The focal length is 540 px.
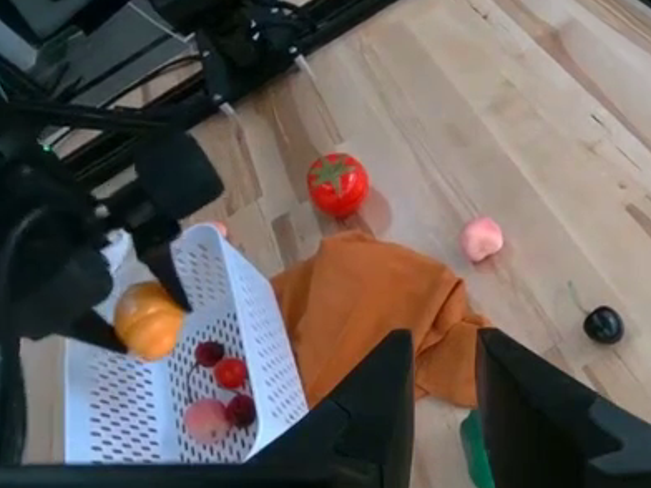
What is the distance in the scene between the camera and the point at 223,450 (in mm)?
421

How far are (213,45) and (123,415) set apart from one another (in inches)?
18.63

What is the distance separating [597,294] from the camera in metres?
0.350

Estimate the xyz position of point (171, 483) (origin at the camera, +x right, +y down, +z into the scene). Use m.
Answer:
(-0.010, 0.015, 0.036)

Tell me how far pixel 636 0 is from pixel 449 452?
0.440 metres

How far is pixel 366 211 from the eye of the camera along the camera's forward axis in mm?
491

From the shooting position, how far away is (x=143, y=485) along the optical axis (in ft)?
0.118

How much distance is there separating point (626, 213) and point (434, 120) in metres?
0.207

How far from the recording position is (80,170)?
74.7 cm

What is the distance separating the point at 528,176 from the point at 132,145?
0.504 metres

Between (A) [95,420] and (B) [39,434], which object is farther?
(B) [39,434]

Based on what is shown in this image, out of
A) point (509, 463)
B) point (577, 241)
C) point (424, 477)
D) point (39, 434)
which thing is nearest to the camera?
point (509, 463)

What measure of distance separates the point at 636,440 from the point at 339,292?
14.42 inches

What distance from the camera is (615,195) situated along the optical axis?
381mm

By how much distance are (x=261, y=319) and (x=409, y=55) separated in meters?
0.344

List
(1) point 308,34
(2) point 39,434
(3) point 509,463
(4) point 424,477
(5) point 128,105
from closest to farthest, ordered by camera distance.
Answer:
1. (3) point 509,463
2. (4) point 424,477
3. (2) point 39,434
4. (1) point 308,34
5. (5) point 128,105

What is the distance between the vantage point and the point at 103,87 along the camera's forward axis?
293.4cm

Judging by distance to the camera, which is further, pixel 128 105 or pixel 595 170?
pixel 128 105

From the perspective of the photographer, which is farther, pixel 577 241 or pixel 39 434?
pixel 39 434

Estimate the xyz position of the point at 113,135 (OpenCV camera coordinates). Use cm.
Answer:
(-27.2, -14.1, 74.5)

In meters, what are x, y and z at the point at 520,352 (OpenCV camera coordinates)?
(0.033, 0.019, 0.088)

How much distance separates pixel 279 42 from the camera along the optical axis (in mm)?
655

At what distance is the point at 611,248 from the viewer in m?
0.361
